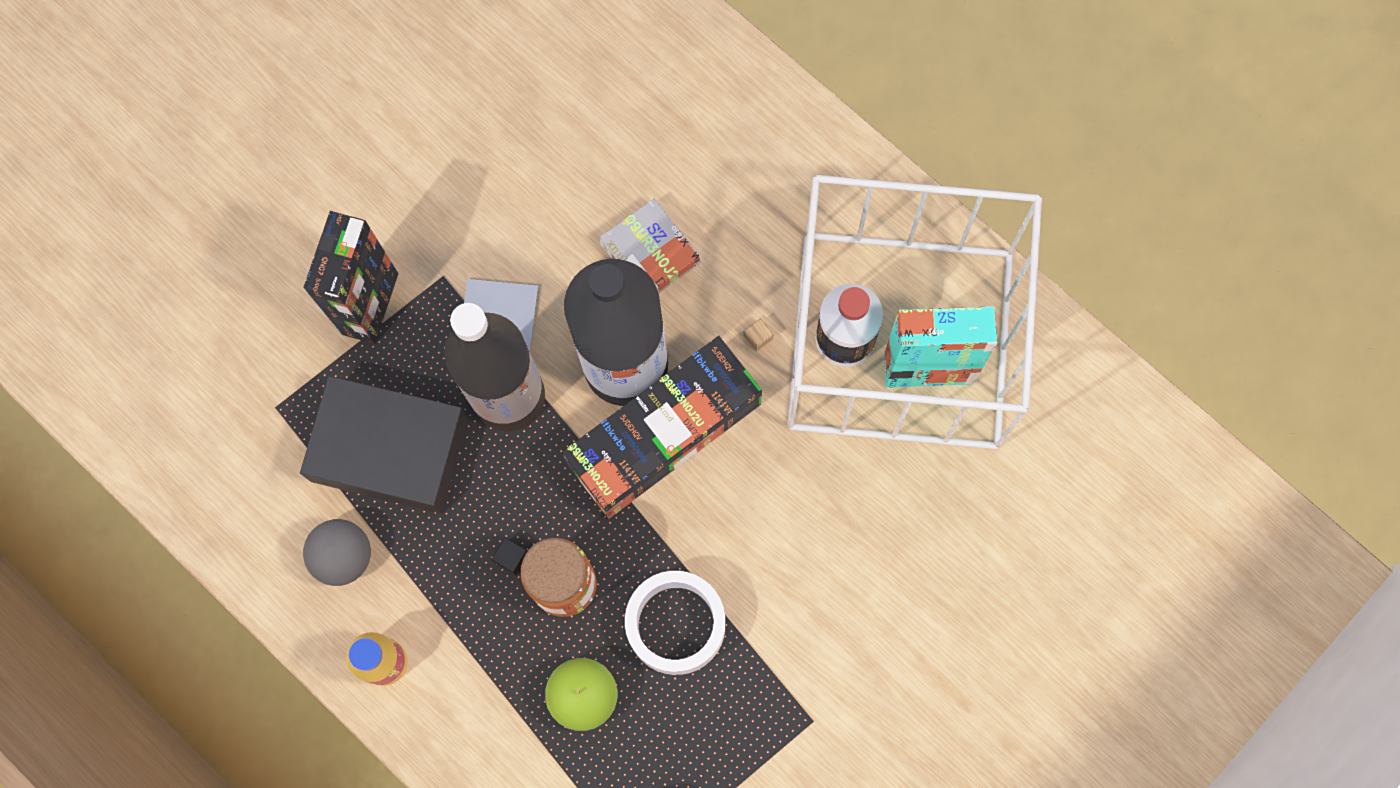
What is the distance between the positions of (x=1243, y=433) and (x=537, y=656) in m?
1.137

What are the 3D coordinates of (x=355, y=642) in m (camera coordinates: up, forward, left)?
(-0.236, 1.723, 0.327)

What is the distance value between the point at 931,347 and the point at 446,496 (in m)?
0.518

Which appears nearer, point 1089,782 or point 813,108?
point 1089,782

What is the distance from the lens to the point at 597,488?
1.781 meters

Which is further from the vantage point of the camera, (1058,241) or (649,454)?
(1058,241)

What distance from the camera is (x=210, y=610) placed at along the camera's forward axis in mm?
2441

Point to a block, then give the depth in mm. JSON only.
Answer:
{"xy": [758, 334], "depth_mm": 1864}

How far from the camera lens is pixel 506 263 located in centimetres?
190.8

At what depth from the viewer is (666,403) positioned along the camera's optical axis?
1798mm

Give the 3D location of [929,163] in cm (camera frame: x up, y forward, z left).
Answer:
(32.6, 256.5, -32.4)

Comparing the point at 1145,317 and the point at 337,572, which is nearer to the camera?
the point at 337,572

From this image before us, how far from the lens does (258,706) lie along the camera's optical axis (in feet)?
7.914

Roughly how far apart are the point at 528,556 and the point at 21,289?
642 millimetres

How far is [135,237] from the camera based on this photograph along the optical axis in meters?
1.921

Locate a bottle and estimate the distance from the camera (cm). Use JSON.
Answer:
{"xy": [376, 659], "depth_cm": 171.9}

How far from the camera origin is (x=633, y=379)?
176.4cm

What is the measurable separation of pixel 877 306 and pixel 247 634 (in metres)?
1.095

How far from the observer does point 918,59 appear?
260.0 centimetres
